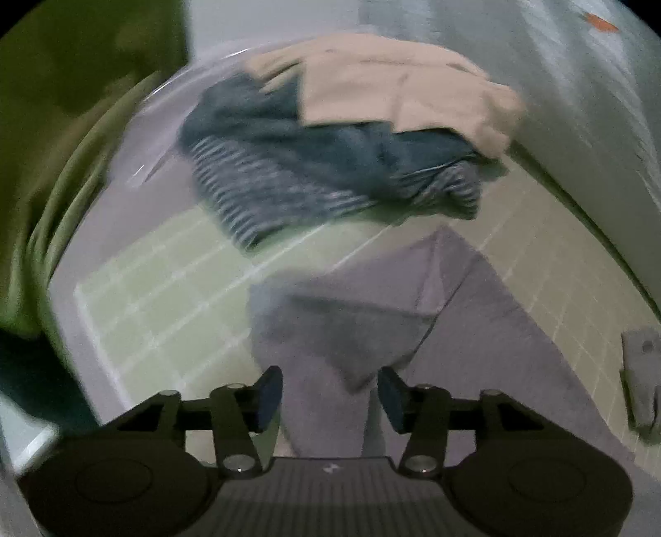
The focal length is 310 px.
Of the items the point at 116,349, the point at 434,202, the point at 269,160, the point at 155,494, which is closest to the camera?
the point at 155,494

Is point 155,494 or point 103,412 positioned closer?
point 155,494

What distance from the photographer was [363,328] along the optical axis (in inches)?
8.45

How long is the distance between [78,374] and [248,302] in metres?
0.148

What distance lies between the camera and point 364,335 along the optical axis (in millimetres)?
212

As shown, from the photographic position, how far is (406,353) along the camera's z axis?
21.0cm

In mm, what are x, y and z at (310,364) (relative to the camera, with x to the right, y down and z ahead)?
(-14, 42, 197)

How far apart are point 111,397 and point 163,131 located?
31.6 centimetres

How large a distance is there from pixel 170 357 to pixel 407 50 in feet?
1.289

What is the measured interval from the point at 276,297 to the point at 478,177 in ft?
0.821

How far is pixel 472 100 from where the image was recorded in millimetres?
263

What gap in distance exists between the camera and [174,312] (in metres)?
0.201

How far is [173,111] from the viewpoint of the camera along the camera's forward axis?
1.010ft

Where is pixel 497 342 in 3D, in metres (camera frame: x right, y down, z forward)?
(0.136, 0.035, 0.225)

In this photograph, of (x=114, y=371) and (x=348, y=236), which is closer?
(x=114, y=371)

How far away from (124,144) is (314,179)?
24.7 centimetres

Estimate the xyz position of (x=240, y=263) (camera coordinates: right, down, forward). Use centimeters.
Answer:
(-7.1, -2.8, 23.0)

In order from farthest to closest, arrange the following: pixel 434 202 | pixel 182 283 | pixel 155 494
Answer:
pixel 434 202
pixel 182 283
pixel 155 494

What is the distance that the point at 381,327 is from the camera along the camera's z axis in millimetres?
217

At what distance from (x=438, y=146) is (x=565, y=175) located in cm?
28.7

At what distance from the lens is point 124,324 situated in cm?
19.0

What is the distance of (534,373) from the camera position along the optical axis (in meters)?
0.214
